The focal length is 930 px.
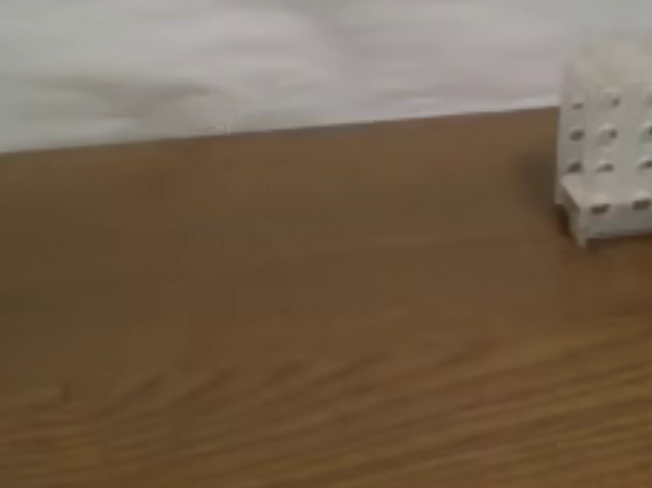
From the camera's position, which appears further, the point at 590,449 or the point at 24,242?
the point at 24,242

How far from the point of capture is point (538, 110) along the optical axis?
2.105ft

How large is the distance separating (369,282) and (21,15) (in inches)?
11.66

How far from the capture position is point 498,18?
24.01 inches

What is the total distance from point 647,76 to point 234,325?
0.235m

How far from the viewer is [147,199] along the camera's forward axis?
0.563 m

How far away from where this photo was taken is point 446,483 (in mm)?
347

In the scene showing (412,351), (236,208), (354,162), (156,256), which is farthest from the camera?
(354,162)

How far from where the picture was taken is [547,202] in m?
0.526

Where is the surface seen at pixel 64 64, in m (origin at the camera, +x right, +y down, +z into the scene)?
(-0.170, -0.117, 0.610)

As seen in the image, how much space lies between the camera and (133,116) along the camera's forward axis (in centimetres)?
62.9

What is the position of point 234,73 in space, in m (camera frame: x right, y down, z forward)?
(-0.060, -0.113, 0.618)

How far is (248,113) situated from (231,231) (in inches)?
5.34

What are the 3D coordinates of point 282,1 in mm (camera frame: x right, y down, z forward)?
(-27, -156, 597)

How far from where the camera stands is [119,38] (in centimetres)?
60.3

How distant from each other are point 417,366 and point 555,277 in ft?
0.321

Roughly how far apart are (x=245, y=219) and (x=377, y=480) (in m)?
0.219

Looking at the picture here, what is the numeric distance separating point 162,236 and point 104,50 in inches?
6.14

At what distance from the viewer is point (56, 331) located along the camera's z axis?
45.1cm

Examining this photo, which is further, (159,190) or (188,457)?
(159,190)

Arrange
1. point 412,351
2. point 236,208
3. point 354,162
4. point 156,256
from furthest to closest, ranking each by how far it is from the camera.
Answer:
point 354,162 → point 236,208 → point 156,256 → point 412,351

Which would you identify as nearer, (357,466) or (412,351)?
(357,466)

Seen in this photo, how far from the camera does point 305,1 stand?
0.598 meters
